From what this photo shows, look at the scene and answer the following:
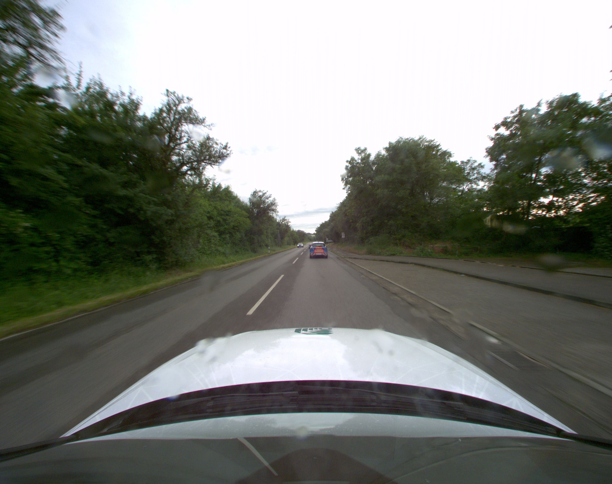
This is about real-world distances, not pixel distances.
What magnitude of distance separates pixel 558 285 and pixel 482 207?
14.9 meters

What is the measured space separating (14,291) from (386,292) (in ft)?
33.2

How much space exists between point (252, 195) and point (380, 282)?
30363mm

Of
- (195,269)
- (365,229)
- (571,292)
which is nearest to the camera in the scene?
(571,292)

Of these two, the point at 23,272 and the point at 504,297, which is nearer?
the point at 504,297

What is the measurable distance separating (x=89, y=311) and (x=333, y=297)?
6.29 metres

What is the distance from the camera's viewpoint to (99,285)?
29.5ft

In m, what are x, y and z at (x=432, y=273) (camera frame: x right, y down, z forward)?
(5.18, 1.37, 9.72)

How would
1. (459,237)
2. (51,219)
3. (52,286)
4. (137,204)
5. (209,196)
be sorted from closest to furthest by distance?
(52,286)
(51,219)
(137,204)
(459,237)
(209,196)

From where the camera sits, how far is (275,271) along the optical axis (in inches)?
483

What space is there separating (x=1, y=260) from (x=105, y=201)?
624cm

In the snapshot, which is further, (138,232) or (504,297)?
(138,232)

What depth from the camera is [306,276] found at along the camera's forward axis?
10194mm

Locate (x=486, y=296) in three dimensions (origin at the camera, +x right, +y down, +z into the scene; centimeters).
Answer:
(452, 140, 586)

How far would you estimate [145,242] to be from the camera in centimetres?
1247

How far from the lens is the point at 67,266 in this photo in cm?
917

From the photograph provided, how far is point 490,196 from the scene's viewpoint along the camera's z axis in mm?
16815

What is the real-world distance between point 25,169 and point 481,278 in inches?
644

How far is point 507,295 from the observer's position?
5818mm

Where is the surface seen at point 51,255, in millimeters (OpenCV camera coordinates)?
(-9598, 553, 8494)

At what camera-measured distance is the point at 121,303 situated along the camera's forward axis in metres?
6.75

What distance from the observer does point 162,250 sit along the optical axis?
13.5 m

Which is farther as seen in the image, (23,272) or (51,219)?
(51,219)
